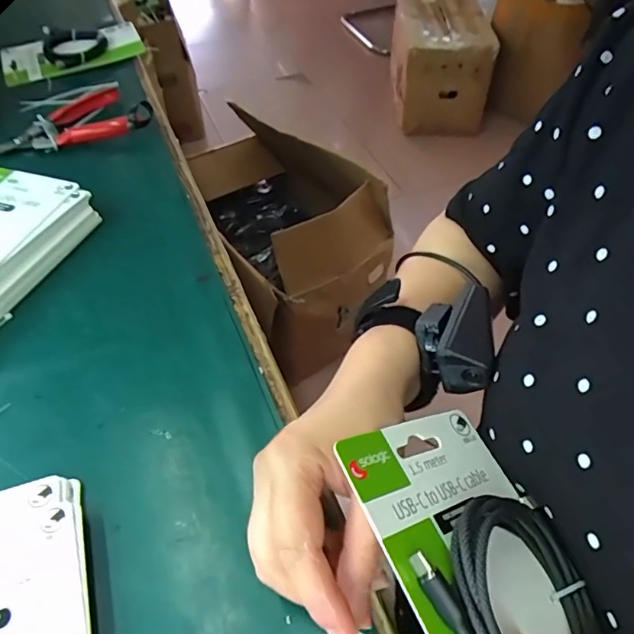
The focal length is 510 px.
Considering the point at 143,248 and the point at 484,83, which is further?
the point at 484,83

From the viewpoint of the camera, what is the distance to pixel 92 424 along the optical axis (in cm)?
32.7

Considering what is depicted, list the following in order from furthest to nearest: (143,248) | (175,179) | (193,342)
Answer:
1. (175,179)
2. (143,248)
3. (193,342)

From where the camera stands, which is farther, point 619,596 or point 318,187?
point 318,187

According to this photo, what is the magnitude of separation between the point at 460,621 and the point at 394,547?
0.111 feet

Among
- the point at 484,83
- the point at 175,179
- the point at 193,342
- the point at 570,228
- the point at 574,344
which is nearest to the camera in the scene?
the point at 574,344

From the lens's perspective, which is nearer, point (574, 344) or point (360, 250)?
point (574, 344)

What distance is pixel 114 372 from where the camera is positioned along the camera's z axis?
355 millimetres

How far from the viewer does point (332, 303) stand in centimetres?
108.9

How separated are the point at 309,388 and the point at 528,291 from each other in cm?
102.5

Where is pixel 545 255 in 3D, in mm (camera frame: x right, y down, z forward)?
(117, -32, 262)

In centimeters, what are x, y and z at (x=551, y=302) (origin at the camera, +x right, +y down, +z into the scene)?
(11.4, -0.7, 24.8)

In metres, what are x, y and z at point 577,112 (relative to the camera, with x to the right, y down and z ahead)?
(0.133, -0.104, 0.258)

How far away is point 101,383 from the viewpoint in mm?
349

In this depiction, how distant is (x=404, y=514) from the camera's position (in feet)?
0.719

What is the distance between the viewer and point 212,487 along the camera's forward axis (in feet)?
0.992

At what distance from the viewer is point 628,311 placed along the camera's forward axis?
204 mm

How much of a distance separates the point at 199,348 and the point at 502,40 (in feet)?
6.640

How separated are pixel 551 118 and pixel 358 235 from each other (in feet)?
2.547

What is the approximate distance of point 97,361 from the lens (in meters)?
0.360

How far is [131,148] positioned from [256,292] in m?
0.550

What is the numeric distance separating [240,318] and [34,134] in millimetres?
345

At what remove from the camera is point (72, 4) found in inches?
28.21
